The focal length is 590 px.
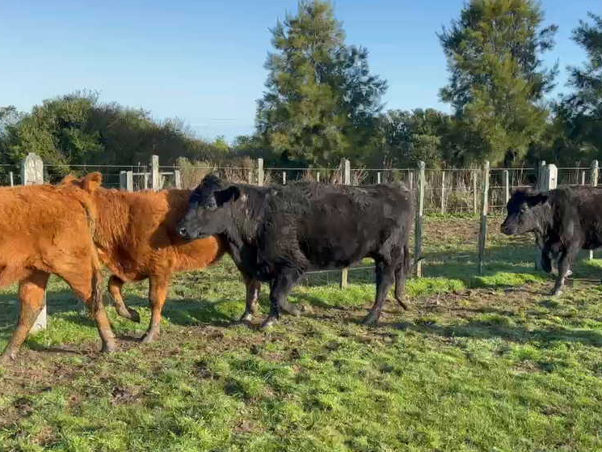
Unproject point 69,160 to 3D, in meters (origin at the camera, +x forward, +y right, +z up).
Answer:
(29.66, -11.20, 3.18)

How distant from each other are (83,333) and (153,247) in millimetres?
1216

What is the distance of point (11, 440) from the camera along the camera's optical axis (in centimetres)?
394

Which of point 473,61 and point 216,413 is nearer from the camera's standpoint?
point 216,413

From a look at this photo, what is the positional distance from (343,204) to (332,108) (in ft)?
79.2

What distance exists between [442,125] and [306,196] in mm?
23507

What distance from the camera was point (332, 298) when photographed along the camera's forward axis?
28.0ft

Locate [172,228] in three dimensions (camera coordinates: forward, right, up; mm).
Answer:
(7003, -1486, -28)

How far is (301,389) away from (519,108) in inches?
1034

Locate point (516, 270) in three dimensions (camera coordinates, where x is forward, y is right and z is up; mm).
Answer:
(10645, 3970, -817)

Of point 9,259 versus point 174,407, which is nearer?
point 174,407

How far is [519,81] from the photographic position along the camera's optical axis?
2764 centimetres

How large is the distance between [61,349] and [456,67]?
86.2 feet

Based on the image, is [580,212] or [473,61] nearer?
[580,212]

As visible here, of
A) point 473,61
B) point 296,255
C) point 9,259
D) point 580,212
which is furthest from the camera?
point 473,61

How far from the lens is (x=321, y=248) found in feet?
24.5

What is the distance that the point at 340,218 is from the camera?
749 cm

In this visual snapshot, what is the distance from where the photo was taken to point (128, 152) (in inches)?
1231

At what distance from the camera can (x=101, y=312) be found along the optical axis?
610 cm

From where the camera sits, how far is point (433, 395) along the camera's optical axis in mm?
4696

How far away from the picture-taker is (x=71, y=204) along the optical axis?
599 centimetres

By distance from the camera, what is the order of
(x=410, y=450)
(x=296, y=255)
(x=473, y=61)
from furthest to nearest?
(x=473, y=61) → (x=296, y=255) → (x=410, y=450)

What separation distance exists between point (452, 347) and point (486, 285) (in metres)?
3.85
